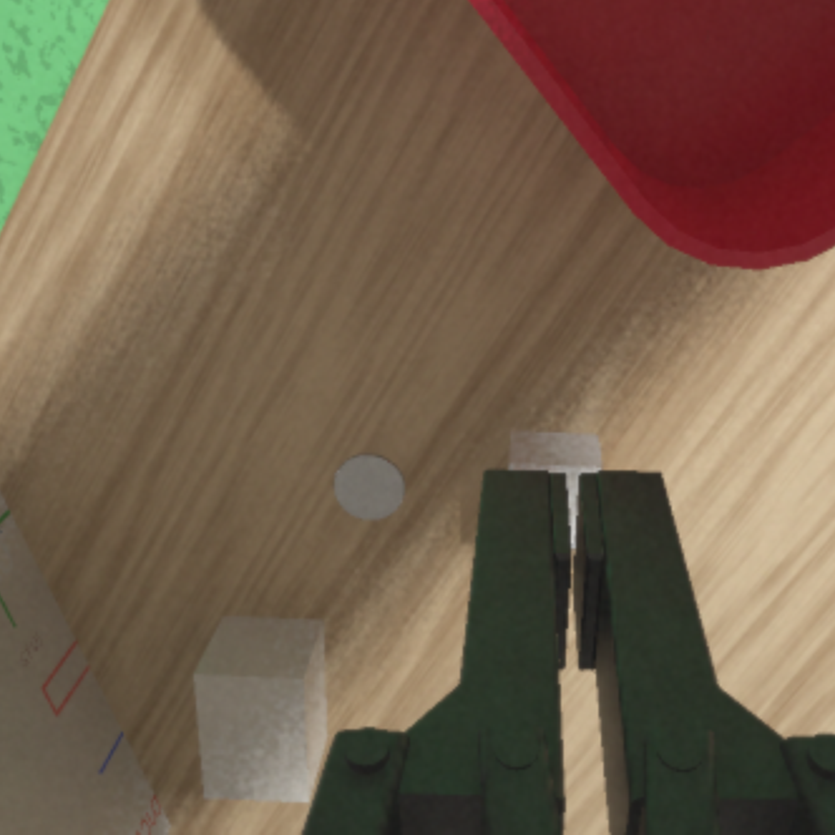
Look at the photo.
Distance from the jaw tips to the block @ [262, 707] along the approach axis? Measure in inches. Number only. 3.5
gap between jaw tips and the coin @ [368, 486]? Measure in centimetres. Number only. 17.9
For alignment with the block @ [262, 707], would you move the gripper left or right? left
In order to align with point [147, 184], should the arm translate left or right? left
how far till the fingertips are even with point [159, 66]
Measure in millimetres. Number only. 170
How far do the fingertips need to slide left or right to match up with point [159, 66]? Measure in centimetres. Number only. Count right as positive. -10.3
